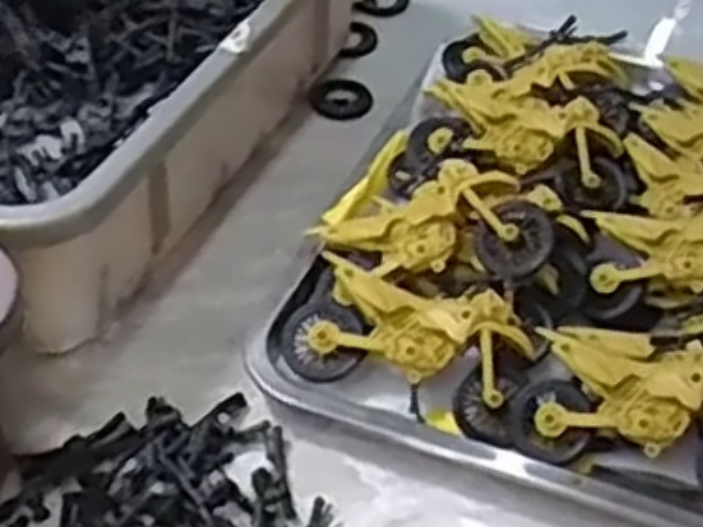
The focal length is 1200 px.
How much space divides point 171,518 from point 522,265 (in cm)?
19.2

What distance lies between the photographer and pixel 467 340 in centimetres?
55.3

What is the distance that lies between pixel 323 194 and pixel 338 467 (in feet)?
0.61

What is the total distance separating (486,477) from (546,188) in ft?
0.54

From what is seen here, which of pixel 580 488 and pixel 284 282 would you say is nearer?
pixel 580 488

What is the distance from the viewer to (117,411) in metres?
0.56

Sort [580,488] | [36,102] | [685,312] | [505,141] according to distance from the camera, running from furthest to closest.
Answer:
[36,102] → [505,141] → [685,312] → [580,488]

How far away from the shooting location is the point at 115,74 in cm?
72.0

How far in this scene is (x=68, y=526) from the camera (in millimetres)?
508

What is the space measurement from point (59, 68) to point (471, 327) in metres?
0.32

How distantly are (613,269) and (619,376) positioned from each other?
0.07m

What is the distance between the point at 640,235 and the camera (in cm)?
58.1

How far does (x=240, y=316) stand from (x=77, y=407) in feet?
0.29

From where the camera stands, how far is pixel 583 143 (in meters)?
0.63

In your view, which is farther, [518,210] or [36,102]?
[36,102]

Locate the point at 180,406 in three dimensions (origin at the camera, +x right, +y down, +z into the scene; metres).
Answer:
(-0.078, 0.065, 0.567)

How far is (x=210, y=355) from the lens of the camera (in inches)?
23.07

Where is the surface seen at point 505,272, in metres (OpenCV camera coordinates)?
(0.072, 0.004, 0.561)

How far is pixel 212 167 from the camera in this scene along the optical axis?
654 millimetres

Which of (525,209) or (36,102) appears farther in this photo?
(36,102)

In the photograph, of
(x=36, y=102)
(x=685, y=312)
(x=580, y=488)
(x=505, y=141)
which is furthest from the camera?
(x=36, y=102)

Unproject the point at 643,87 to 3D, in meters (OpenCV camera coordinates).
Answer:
(0.180, -0.108, 0.724)

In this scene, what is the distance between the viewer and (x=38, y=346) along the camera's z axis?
57.7cm
